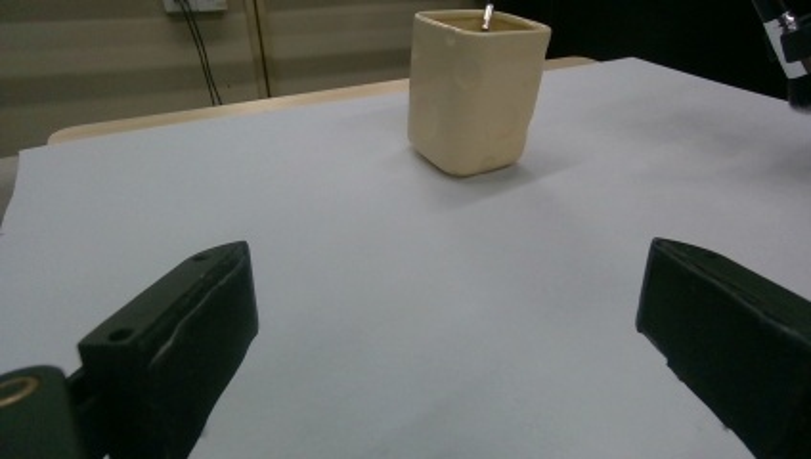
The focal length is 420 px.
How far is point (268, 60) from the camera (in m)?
1.410
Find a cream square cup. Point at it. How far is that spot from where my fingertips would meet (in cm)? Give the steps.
Where the fingertips would meet: at (441, 257), depth ≈ 11.4 cm
Cream square cup: at (477, 69), depth ≈ 27.5 cm
Forward = object depth - fingertip depth = 27.5 - 11.4 = 16.1 cm
Right of the fingertips ≈ 3.7 cm
Down from the fingertips ≈ -11.4 cm
Total distance = √(forward² + right² + down²) = √(16.1² + 3.7² + (-11.4)²) = 20.1 cm
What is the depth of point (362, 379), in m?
0.184
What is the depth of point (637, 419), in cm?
17.5
